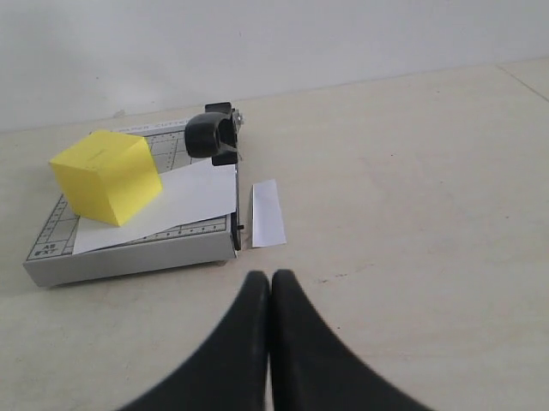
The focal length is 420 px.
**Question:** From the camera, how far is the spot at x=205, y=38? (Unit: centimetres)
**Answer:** approx. 61.6 cm

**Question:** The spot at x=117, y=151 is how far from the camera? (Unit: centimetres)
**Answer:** approx. 37.4 cm

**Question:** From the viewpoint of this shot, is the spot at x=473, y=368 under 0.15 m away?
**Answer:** no

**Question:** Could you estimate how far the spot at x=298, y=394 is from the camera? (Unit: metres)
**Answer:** approx. 0.063 m

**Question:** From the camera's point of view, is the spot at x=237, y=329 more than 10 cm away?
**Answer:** no

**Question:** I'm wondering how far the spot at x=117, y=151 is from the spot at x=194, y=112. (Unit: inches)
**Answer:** approx. 11.5 in

